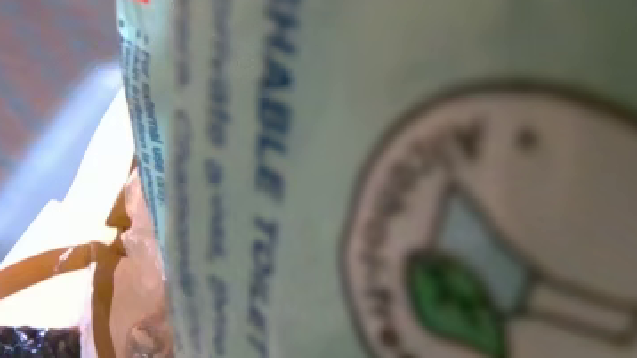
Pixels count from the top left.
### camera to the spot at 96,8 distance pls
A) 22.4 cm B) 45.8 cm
B

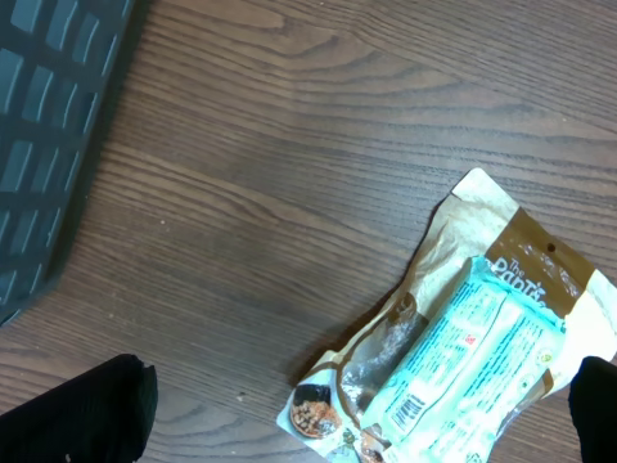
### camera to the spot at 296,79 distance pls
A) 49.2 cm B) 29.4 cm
B

